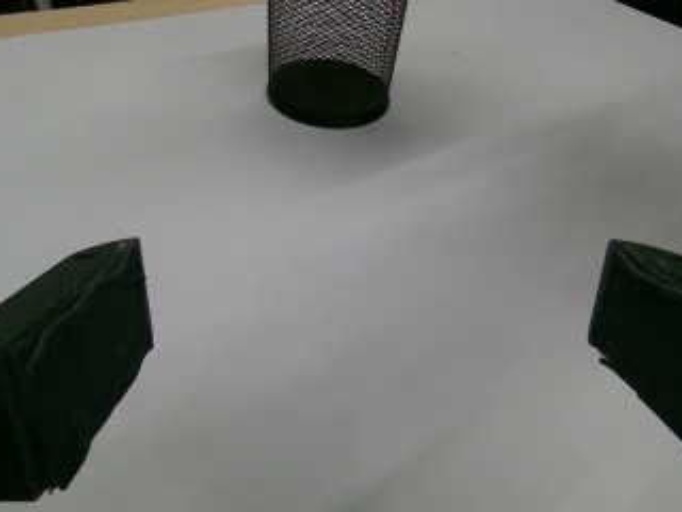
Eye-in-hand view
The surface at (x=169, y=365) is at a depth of 0.17 meters.
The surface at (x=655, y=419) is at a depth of 0.18 meters.
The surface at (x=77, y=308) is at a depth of 0.07 meters.
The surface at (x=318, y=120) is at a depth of 0.29 meters.
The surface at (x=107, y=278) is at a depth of 0.07 meters.
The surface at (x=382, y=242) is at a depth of 0.23 meters.
